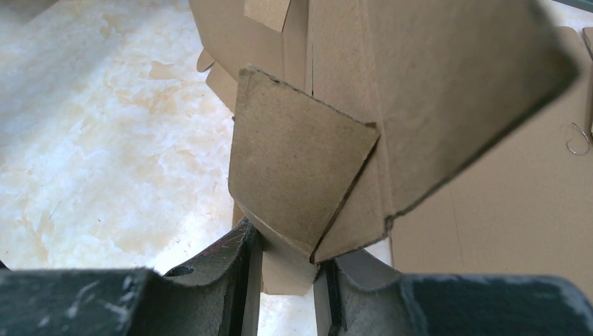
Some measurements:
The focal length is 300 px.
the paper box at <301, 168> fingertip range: 8 cm.
